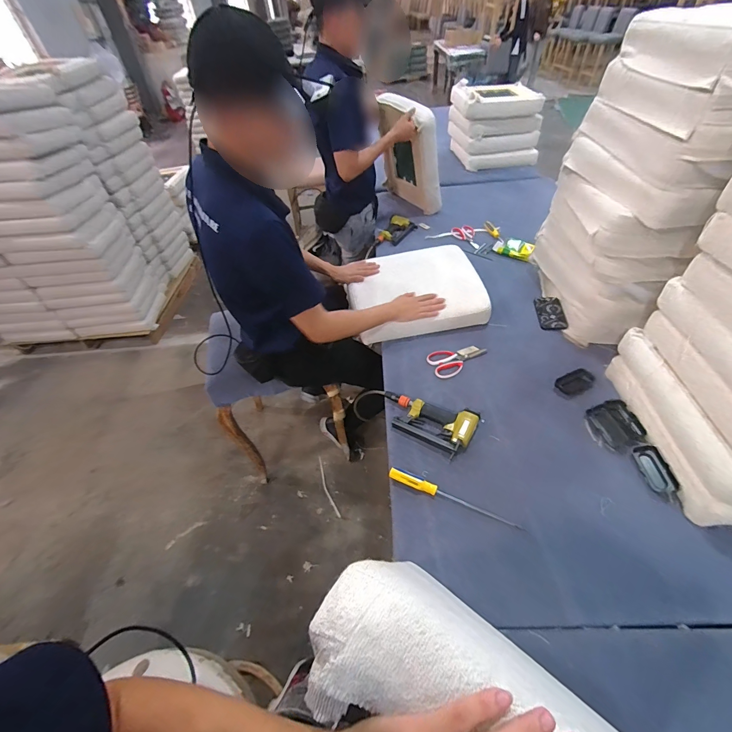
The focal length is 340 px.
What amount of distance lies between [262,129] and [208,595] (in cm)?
173.9

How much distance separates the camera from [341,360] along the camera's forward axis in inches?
47.18

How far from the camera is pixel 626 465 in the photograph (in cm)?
80.7

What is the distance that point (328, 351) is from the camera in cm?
115.7

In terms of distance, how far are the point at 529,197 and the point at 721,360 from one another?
5.203 feet

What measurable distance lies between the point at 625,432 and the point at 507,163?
2132 millimetres

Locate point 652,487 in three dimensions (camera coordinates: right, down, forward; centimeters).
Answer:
(66.8, 28.3, 79.7)

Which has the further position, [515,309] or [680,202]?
[515,309]

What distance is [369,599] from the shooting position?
0.963 ft

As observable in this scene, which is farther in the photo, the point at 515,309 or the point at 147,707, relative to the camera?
the point at 515,309

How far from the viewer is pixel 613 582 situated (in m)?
0.687

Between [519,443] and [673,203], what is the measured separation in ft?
2.147

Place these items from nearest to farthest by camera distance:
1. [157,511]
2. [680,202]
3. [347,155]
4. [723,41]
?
[723,41], [680,202], [347,155], [157,511]

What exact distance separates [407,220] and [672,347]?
4.339ft

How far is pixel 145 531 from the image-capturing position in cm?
166.7

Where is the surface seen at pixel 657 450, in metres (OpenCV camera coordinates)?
(0.701, 0.202, 0.821)

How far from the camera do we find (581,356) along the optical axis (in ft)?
3.585

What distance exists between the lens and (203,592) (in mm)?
1498

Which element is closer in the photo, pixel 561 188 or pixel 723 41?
pixel 723 41

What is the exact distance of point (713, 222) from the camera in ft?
2.253

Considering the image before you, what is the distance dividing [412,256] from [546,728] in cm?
129.5

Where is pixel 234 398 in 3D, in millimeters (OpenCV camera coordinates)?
(-486, 119, 1260)

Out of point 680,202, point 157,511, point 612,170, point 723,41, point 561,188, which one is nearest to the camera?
point 723,41
